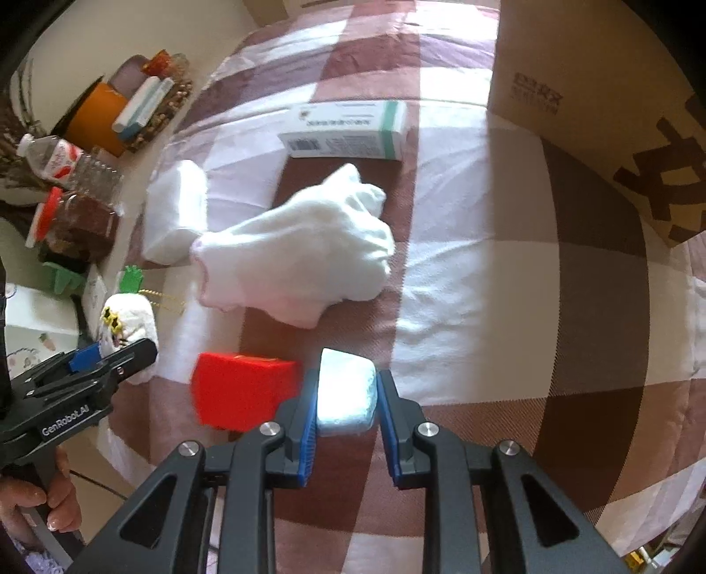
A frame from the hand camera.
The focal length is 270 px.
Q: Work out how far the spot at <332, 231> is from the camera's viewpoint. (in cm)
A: Approx. 13.7 centimeters
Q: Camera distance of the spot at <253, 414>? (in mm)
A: Approx. 124 millimeters
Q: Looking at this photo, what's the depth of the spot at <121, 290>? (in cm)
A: Approx. 16.3 centimeters
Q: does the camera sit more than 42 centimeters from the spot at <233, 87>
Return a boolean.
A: False
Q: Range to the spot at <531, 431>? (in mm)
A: Approx. 130 millimeters
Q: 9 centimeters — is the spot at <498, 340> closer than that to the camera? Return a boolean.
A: False
